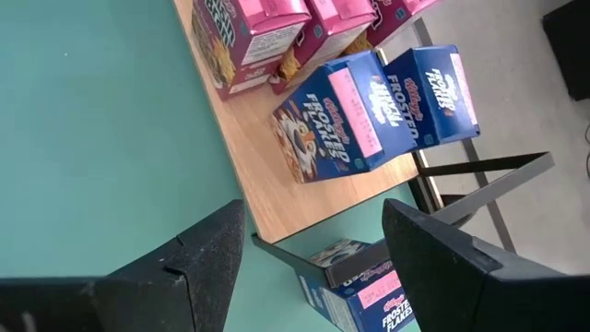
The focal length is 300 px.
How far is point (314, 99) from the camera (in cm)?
21.0
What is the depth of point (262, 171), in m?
0.292
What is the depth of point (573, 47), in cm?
190.8
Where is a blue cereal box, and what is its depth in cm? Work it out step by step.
Position in the image: (341, 129)
Endpoints: (315, 70), (359, 172)
Apparent size = √((359 - 315)² + (172 - 70)²) = 111 px
True size ≈ 7.3 cm
Distance = focal length · true size / apparent size = 300 · 7.3 / 111 = 19.7 cm
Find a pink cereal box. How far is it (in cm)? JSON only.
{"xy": [367, 41], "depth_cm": 25.1}
